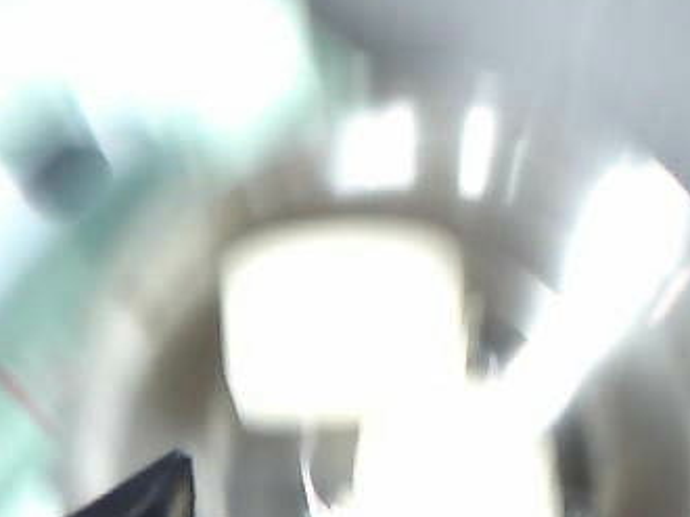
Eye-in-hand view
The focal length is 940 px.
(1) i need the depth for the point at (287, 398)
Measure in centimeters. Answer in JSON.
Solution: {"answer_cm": 23.4}
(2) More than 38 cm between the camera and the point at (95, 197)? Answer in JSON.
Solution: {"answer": false}
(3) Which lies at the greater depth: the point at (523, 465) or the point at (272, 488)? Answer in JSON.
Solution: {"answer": "point at (272, 488)"}
